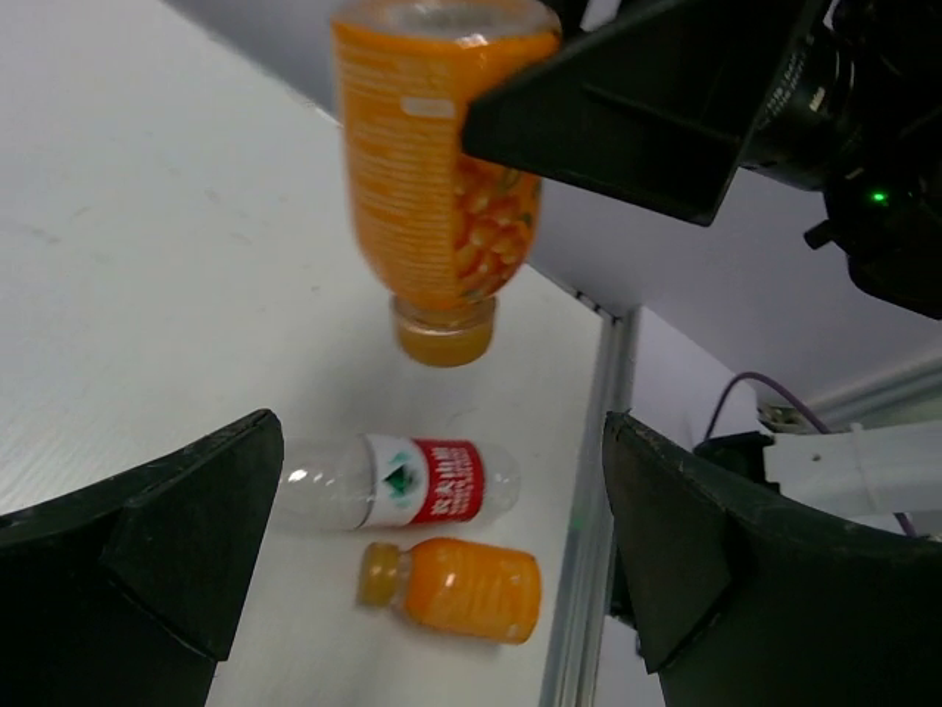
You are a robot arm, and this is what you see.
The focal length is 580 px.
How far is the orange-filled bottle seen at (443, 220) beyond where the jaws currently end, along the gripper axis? About 5.4 cm.
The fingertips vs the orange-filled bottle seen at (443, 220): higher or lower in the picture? Lower.
